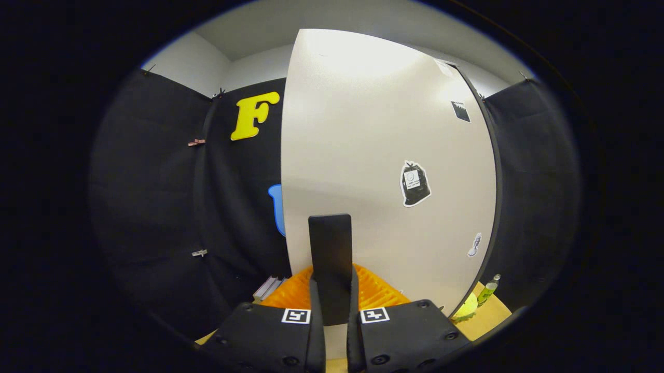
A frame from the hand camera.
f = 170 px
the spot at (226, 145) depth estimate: 70cm.
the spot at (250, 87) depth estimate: 68cm.
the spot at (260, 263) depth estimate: 75cm.
